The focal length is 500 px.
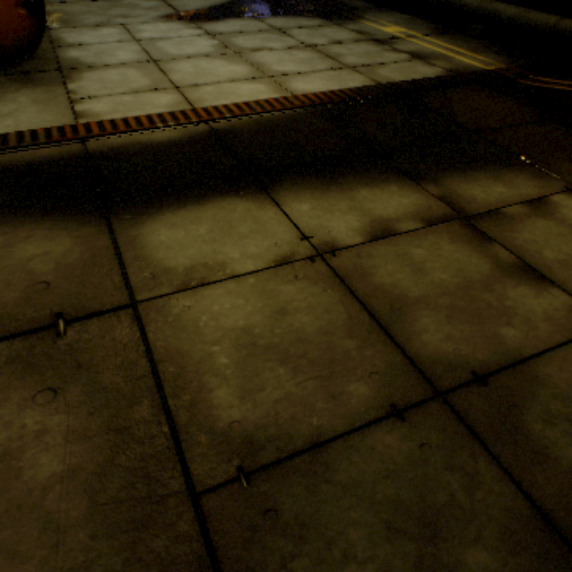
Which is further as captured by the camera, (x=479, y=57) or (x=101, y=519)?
(x=479, y=57)

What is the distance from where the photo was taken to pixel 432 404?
1533mm

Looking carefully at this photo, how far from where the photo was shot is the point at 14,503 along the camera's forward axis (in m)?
1.27

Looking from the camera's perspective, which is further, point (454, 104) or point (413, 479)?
point (454, 104)

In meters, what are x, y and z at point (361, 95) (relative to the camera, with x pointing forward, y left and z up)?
(3.52, -0.55, 1.39)

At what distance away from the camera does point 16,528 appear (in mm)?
1229

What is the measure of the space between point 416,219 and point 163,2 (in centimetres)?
557

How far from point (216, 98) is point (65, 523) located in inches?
114

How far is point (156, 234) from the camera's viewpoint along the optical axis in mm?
2141

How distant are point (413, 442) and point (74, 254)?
1436 mm

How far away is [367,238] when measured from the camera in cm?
216

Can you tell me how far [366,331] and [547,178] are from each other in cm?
160

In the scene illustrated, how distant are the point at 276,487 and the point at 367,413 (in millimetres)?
339

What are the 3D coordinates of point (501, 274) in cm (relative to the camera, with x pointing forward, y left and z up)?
(201, -85, 5)

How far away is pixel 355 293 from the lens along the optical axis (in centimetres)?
189

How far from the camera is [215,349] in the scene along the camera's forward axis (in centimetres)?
166

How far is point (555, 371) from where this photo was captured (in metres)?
1.64

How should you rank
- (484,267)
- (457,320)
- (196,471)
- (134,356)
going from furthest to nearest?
(484,267), (457,320), (134,356), (196,471)

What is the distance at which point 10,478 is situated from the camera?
4.32ft

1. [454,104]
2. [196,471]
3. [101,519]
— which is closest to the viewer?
[101,519]

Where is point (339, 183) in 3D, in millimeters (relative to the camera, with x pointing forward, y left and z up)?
(2532, -273, 533)

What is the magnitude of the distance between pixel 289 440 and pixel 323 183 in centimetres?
146

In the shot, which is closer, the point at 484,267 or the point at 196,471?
the point at 196,471
